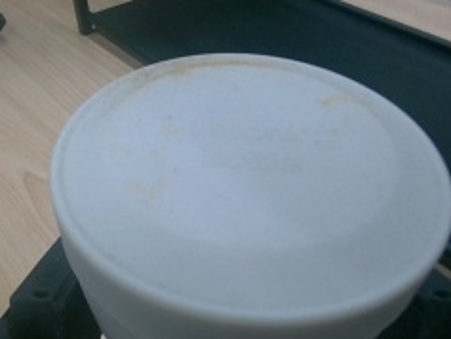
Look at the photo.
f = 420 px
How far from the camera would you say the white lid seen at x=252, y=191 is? 2.4 in
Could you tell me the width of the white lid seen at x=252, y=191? 2.3 in
